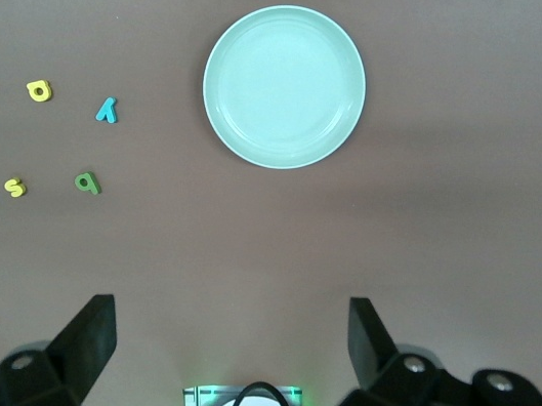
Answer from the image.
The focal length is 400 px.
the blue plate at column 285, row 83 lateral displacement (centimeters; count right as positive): +4.4
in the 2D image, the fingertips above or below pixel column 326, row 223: below
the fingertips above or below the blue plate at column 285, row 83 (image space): below
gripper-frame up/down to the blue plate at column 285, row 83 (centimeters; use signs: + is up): +11.8
